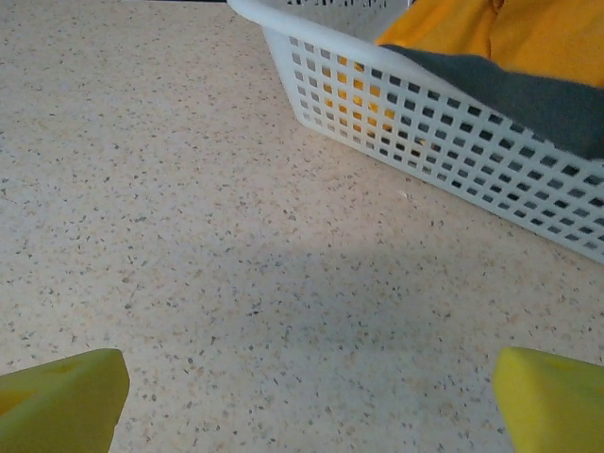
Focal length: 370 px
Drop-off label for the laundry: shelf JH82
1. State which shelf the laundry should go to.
The laundry should go to shelf JH82.
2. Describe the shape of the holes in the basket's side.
The holes are small and roughly square.
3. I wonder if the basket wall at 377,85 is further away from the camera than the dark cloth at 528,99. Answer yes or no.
Yes.
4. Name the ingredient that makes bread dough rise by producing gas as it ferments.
Yeast
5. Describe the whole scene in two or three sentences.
A white plastic basket holding orange and dark grey fabric sits at the upper right on a pale, speckled surface. Two yellow gripper fingers show at the bottom left and bottom right corners. The surface between them is empty.
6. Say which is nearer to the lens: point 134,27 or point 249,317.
Point 249,317.
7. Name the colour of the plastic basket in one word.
White
